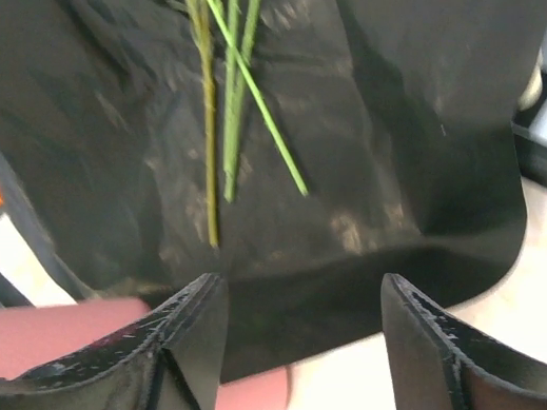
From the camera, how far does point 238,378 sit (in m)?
0.261

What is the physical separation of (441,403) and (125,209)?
37.4 centimetres

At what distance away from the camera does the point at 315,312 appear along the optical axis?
11.17 inches

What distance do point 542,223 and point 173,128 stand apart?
30.3 cm

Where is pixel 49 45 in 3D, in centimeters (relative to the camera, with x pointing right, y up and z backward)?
(-20.8, 14.8, -44.7)

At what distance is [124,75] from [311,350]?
32.5cm

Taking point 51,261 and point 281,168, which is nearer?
point 281,168

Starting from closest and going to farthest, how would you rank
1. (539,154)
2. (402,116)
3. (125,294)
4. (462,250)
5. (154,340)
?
(154,340) < (539,154) < (462,250) < (402,116) < (125,294)

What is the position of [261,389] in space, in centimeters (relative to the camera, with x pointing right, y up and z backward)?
(-0.7, -11.7, -28.6)

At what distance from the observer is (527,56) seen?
18.9 centimetres

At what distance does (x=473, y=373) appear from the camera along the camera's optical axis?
66 millimetres

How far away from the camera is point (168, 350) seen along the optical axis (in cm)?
8.7

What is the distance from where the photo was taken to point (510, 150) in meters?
0.209

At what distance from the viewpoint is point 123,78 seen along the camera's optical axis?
17.65 inches

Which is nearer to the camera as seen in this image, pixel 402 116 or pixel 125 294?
pixel 402 116

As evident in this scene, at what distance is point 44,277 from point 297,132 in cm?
30.8

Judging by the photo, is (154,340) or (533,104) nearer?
(154,340)

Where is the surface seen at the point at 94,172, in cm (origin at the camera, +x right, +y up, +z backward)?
(-15.8, 2.9, -42.0)

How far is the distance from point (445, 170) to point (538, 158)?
48 millimetres

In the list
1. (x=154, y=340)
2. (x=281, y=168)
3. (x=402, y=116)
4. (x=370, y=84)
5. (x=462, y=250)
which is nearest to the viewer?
(x=154, y=340)

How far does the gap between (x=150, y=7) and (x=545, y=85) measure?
14.34 inches

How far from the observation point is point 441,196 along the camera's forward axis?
0.858ft

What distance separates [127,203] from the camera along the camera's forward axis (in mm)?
415
